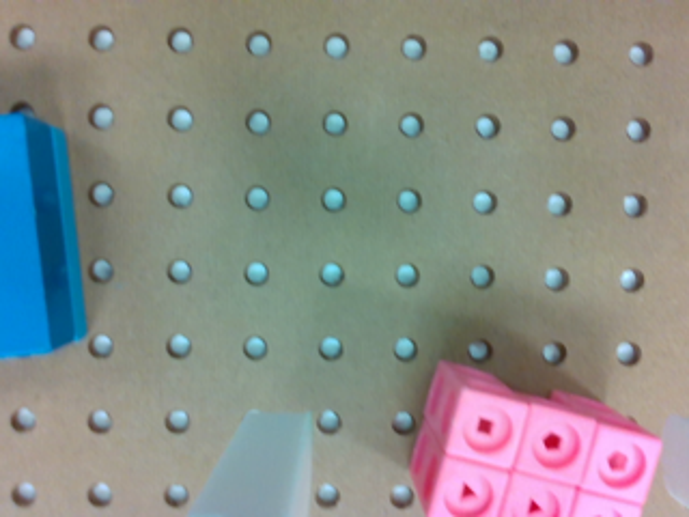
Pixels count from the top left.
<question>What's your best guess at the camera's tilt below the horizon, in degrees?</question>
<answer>87 deg.</answer>
